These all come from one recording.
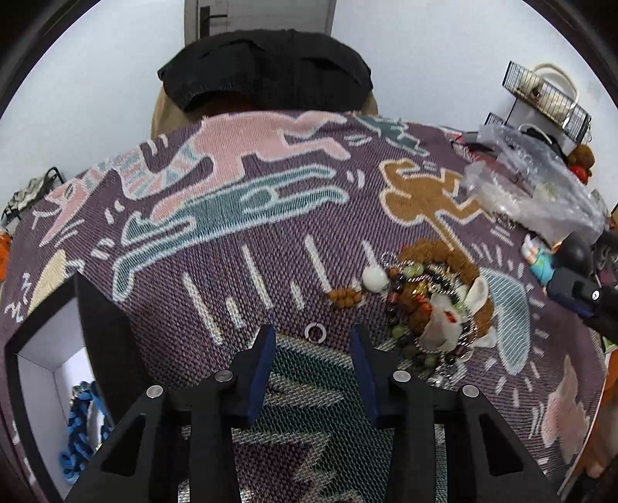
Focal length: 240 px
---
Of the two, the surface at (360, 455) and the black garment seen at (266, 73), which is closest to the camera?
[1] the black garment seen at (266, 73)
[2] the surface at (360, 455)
[2]
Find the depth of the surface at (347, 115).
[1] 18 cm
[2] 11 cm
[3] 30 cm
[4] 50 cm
[3]
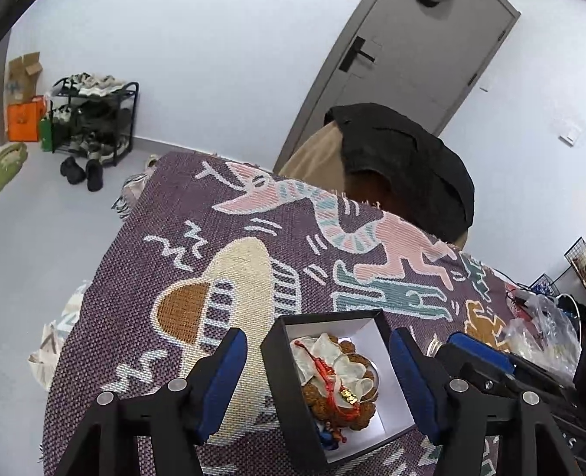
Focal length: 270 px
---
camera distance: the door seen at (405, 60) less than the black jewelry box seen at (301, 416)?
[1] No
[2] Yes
[1]
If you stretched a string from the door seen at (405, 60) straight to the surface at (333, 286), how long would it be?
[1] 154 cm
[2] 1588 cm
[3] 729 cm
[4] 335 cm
[1]
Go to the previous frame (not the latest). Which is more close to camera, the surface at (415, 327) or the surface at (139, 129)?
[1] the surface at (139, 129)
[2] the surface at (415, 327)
[2]
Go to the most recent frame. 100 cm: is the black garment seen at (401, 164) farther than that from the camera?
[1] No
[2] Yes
[1]
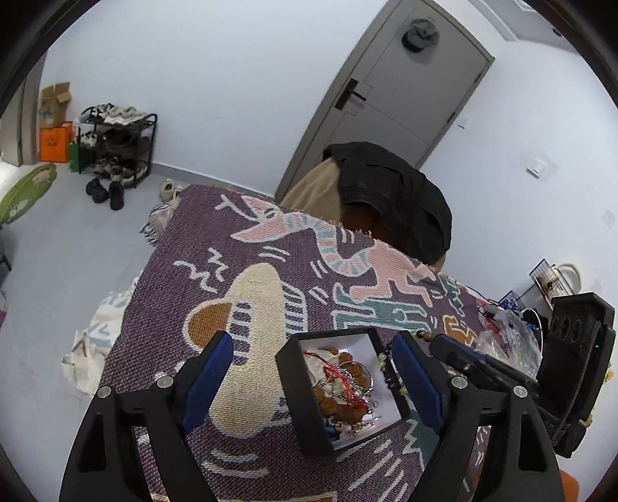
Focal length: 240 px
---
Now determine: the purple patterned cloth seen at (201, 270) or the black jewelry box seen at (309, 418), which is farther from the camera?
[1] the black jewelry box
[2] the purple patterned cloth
[2]
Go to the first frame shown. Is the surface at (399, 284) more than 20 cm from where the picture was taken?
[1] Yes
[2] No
[2]
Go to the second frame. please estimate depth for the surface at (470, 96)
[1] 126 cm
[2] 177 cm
[1]
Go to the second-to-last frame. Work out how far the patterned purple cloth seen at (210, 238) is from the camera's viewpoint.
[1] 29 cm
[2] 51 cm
[1]
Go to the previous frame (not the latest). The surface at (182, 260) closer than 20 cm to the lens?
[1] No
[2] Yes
[1]
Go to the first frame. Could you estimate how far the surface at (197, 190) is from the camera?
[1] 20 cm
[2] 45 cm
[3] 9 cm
[1]
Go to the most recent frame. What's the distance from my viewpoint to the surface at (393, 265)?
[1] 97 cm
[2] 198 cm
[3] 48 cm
[3]
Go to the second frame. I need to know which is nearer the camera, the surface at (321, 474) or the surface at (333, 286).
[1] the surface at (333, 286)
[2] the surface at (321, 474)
[2]
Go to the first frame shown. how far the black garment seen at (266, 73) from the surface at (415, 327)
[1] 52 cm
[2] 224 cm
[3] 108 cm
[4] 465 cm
[1]
